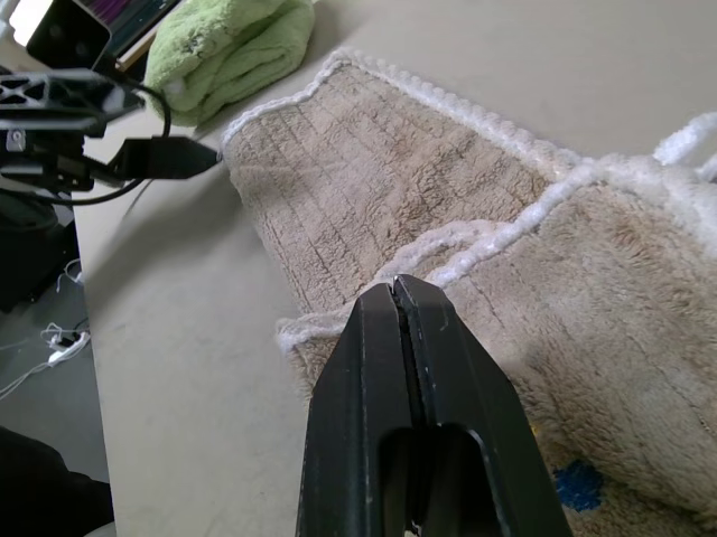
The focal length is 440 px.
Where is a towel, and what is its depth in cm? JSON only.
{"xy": [217, 50], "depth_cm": 32.3}
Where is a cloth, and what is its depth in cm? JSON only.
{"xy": [576, 263], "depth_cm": 10.4}
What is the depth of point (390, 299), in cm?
8.3
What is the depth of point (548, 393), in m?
0.09
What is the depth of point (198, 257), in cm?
25.9
